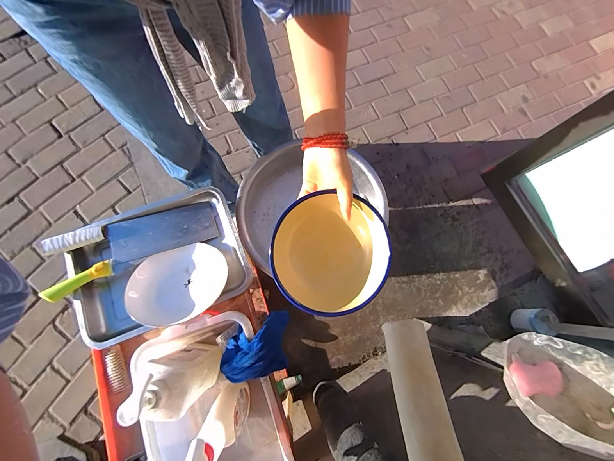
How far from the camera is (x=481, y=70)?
4.626 feet

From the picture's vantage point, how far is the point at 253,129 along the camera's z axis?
863mm

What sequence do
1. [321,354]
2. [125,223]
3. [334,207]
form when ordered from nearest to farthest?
[334,207] → [125,223] → [321,354]

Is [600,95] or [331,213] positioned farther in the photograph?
[600,95]

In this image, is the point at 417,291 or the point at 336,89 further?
the point at 417,291

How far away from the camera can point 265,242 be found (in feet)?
2.583

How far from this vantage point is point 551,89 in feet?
4.481

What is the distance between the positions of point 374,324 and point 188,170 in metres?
0.865

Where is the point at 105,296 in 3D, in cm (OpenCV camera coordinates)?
(-44.5, 14.6, 60.8)

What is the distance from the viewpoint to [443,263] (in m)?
1.137

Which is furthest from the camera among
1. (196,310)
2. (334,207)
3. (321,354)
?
(321,354)

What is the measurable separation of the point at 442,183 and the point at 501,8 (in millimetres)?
1200

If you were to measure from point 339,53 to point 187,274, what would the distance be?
0.514 metres

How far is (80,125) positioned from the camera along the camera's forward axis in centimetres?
119.8

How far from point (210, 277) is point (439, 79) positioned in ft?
4.741

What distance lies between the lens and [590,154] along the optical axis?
79.0 cm

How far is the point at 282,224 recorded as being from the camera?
1.262 ft

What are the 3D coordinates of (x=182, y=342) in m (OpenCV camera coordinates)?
(-0.281, 0.251, 0.620)

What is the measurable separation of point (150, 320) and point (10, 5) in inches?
19.80

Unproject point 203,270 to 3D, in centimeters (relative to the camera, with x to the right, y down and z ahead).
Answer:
(-22.9, 8.8, 61.3)

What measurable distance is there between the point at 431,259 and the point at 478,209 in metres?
0.317

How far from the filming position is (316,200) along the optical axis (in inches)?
15.77
